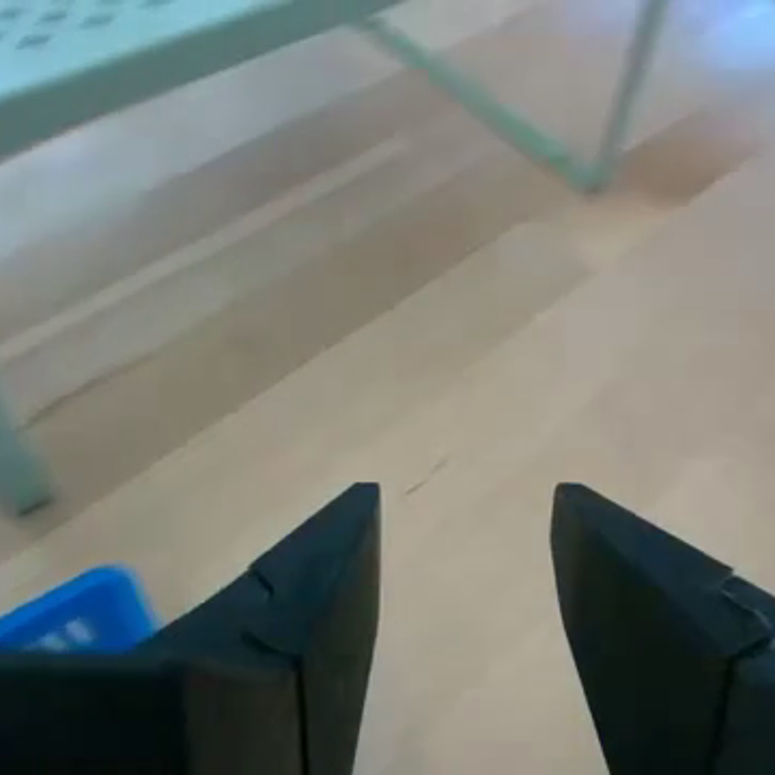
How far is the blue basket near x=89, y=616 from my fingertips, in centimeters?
13.4 cm

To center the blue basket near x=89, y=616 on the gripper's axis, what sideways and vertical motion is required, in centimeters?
9.7 cm to the left, 6.8 cm down

